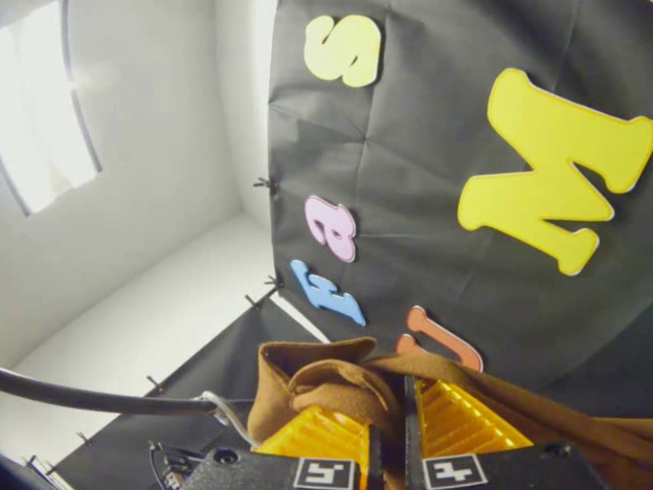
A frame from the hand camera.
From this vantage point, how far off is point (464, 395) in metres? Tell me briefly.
Maybe 0.11 m.
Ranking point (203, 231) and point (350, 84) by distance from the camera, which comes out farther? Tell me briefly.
Point (203, 231), it's more distant.
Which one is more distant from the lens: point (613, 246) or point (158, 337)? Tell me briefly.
Point (158, 337) is further.
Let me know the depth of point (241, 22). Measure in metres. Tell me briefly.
It's roughly 1.41 m from the lens.
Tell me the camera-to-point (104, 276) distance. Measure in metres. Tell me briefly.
The depth is 1.83 m.
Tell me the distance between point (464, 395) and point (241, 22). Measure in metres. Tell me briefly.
About 2.00 m apart.
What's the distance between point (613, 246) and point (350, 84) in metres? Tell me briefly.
Roughly 0.67 m in a straight line.
